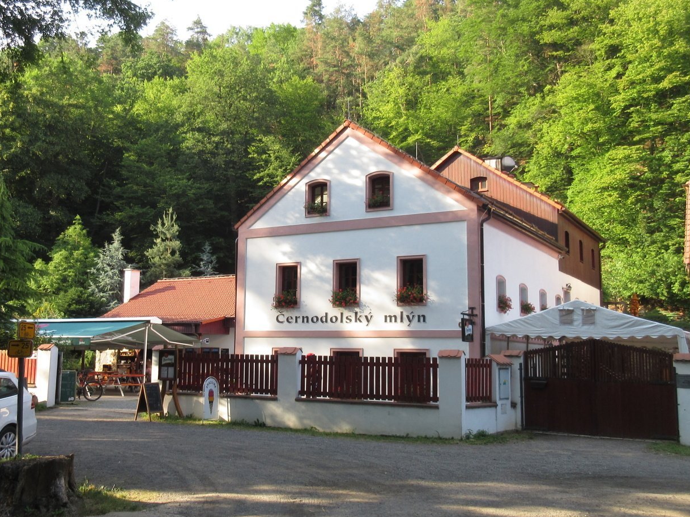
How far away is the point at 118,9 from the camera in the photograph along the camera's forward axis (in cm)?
1485

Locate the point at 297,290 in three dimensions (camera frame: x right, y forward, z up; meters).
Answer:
(-1.64, 25.05, -1.11)

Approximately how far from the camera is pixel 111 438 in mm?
14750

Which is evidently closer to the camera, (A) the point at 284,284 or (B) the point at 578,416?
(B) the point at 578,416

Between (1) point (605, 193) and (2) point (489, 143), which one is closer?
(1) point (605, 193)

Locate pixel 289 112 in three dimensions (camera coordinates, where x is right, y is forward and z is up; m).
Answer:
(-4.13, 53.32, 10.77)

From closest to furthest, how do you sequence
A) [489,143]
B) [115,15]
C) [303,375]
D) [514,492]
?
[514,492] < [115,15] < [303,375] < [489,143]

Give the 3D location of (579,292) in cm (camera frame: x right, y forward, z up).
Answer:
(1091, 3516, -157)

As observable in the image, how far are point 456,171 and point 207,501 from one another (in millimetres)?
27045

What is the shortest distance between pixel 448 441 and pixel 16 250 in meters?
19.3

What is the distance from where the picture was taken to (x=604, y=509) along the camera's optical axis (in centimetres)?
914

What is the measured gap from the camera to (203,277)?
37504 mm

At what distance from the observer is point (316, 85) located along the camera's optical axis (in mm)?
56450

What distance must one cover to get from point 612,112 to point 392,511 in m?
35.0

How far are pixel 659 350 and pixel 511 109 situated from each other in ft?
105

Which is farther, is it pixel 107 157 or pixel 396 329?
pixel 107 157

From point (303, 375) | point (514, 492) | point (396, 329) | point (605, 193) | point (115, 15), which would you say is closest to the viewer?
point (514, 492)

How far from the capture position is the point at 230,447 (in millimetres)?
13723

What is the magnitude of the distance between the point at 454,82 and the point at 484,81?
237 cm

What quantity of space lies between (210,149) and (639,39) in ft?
91.0

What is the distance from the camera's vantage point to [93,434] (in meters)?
15.5

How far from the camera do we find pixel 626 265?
37857mm

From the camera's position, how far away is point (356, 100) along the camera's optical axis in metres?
57.6
